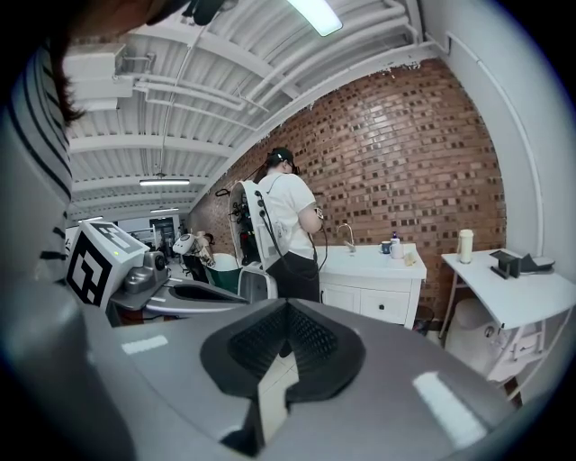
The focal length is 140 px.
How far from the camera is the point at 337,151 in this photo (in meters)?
1.180

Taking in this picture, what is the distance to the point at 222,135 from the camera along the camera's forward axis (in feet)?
6.896

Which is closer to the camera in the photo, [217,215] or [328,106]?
[328,106]

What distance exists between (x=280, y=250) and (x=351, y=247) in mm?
735

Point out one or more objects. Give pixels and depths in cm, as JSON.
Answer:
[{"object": "cabinet", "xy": [373, 302], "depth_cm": 69.7}]

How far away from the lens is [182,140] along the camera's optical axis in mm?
1816

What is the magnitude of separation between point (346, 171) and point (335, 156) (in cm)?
19.9

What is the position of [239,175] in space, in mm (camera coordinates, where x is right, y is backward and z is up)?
(-899, -2325, 1012)

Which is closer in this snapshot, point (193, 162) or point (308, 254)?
point (308, 254)

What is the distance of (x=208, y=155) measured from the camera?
100.95 inches

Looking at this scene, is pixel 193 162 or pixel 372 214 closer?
pixel 372 214

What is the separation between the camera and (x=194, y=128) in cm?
170.1

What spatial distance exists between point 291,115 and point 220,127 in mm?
1324

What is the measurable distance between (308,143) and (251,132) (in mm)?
1499

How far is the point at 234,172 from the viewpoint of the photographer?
245.9cm

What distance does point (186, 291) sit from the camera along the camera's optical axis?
13.9cm

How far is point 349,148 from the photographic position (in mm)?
1102

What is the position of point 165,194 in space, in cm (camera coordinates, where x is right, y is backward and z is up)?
(-395.2, -339.3, 112.4)
